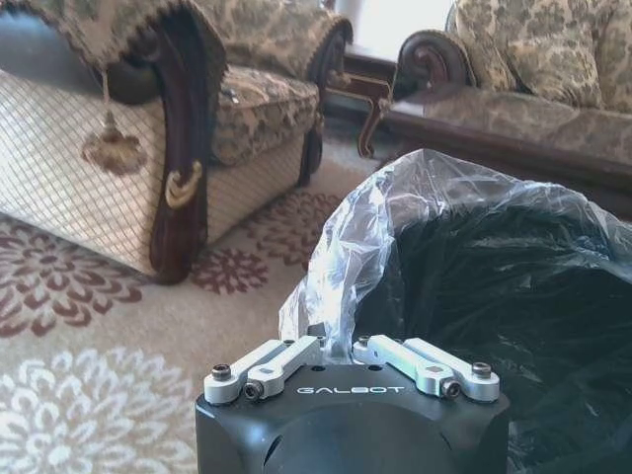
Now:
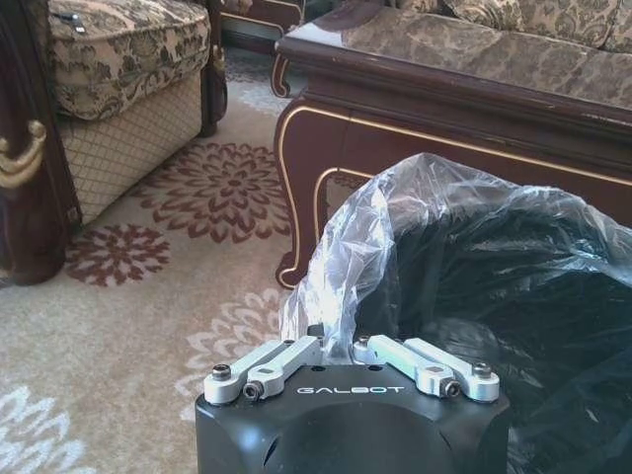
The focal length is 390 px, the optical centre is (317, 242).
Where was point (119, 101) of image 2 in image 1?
[250, 152]
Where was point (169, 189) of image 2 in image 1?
[269, 225]
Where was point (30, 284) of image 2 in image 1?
[165, 285]
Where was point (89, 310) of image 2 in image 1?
[206, 310]
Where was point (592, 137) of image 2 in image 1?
out of view
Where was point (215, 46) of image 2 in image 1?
[319, 115]
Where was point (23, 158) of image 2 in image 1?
[185, 187]
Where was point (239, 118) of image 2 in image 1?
[328, 174]
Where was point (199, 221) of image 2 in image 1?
[293, 253]
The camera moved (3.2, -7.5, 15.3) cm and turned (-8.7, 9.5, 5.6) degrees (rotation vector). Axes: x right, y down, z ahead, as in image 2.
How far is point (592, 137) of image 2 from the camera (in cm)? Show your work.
Match in image 1: out of view, so can't triangulate
Estimated depth ≈ 56.1 cm
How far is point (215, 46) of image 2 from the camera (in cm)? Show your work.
Match in image 1: (319, 115)
Lens distortion: small
Corrected for the turn = (319, 115) rotated by (8.7, -9.5, -5.6) degrees = (235, 47)
Shift in x = 235 - 215 = 20 px
Pixels from centre = 235 - 317 = -82 px
Depth = (focal length · move right - pixels from centre · move ahead) / shift = (390 · 3.2 - (-82) · 15.3) / 20 = (1248 - (-1254.6)) / 20 = 2502.6 / 20 = 125.1 cm
